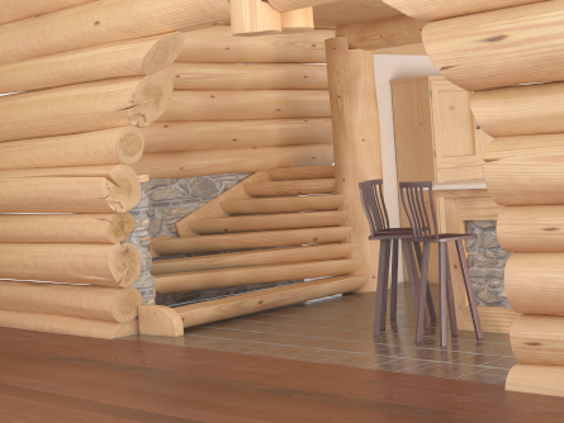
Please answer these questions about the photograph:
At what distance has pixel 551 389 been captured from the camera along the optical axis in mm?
7039

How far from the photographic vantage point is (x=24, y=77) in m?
11.5

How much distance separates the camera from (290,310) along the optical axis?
11635 millimetres

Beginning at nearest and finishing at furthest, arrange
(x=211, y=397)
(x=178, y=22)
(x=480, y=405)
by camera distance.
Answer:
(x=480, y=405) < (x=211, y=397) < (x=178, y=22)

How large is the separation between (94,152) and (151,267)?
1.61m

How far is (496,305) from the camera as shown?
31.3 feet

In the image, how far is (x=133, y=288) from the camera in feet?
35.2

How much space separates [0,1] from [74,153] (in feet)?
6.35

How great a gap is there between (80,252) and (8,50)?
2.37 m

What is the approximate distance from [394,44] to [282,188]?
7.19ft

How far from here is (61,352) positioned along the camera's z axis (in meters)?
10.00

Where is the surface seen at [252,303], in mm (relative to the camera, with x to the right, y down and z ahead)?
(-291, 916, 11326)

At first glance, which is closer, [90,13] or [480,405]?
[480,405]

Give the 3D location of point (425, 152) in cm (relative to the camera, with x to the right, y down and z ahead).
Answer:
(167, -69, 1304)

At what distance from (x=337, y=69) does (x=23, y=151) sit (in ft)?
11.9

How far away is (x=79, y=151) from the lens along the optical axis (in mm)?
10941

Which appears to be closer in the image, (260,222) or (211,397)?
(211,397)

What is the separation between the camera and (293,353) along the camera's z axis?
912cm

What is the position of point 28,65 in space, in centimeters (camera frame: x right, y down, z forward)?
(-258, -149, 1142)

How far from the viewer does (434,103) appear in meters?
12.9

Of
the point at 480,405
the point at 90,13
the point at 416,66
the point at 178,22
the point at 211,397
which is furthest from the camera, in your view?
the point at 416,66

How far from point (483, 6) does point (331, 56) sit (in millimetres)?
5444

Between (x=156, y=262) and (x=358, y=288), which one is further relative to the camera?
(x=358, y=288)
